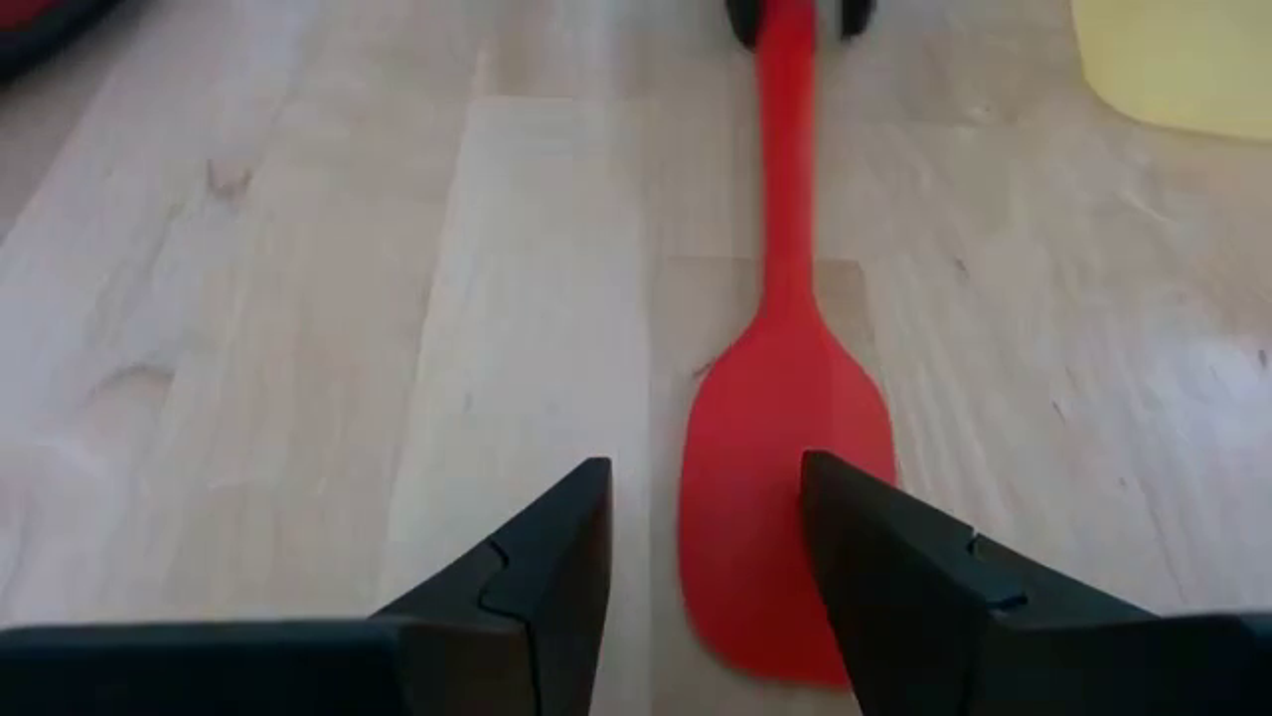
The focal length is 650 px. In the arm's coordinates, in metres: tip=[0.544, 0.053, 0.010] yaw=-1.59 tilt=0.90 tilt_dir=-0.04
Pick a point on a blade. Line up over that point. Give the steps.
Blade: at (786, 458)
Going straight down, the gripper lands at: (695, 495)
Gap right in the picture ≈ 0.017 m
Gap up in the picture ≈ 0.006 m
Picture right, in the arm's axes = (cos(yaw), sin(yaw)) = (cos(-1.59), sin(-1.59)) = (-0.019, -1.000)
Picture up, in the arm's axes = (-sin(yaw), cos(yaw)) = (1.000, -0.019)
Move = gap right × picture right + gap up × picture up = 0.017 × (-0.019, -1.000) + 0.006 × (1.000, -0.019) = (0.006, -0.017) m
Goal = tip + move = (0.544, 0.053) + (0.006, -0.017) = (0.550, 0.036) m
Length of the move = √(0.006² + (-0.017)²) = 0.018 m
Lined up to begin with (within 0.02 m)? 0.018 < 0.02, so yes
